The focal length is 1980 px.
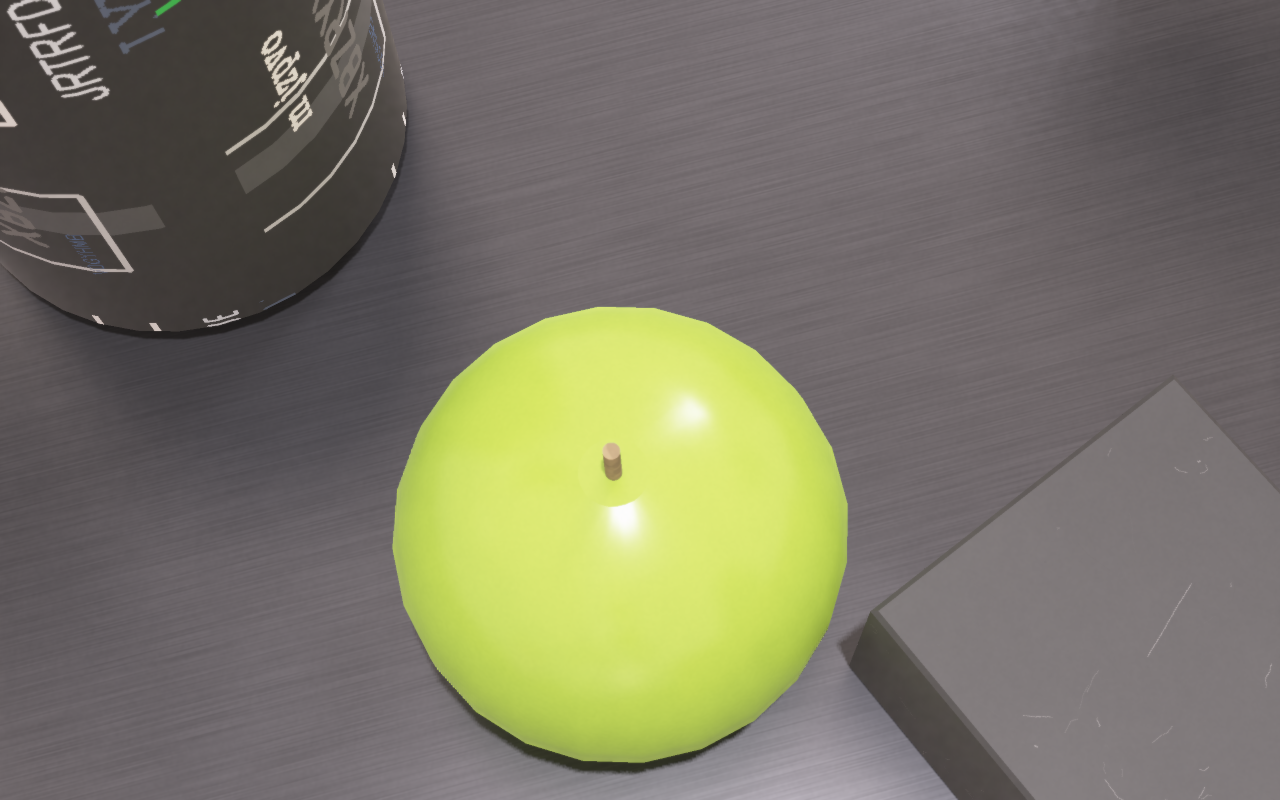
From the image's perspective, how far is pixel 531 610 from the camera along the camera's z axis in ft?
0.92

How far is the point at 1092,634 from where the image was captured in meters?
0.29

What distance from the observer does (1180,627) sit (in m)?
0.29

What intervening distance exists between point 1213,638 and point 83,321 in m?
0.20

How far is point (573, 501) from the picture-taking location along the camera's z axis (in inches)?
11.04

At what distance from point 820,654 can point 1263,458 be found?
0.09 metres

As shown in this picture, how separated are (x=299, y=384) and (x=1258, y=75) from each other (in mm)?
188

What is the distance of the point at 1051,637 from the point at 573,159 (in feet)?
0.43

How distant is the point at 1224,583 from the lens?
29.7cm

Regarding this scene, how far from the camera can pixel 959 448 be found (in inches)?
13.78

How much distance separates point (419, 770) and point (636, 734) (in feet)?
0.19

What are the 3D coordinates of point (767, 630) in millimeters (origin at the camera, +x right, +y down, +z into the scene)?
(19, 33, 287)

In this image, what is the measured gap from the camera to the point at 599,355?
29.2 centimetres

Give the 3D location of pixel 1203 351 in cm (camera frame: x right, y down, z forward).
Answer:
(10.1, -0.9, 35.5)

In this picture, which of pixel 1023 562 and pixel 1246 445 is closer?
pixel 1023 562

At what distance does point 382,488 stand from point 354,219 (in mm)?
48

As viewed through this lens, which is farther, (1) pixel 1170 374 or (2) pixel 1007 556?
(1) pixel 1170 374

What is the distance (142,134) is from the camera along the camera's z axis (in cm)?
28.6

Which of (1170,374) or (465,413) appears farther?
(1170,374)

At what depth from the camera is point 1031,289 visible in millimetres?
360

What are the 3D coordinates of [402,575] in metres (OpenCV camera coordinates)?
(-0.036, 0.027, 0.302)
